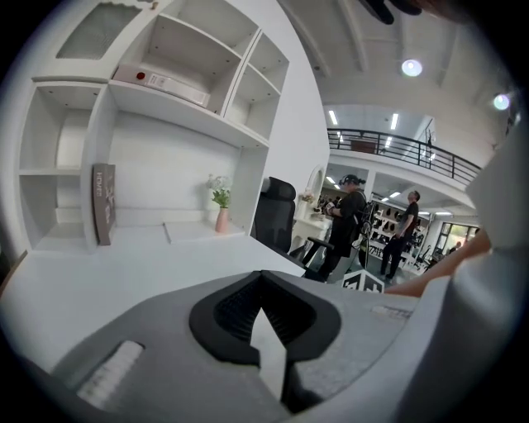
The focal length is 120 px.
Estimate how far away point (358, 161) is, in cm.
314.5
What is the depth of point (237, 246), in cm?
57.2
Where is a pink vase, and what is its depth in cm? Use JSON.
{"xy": [221, 226], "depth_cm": 62.8}
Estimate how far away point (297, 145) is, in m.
1.254
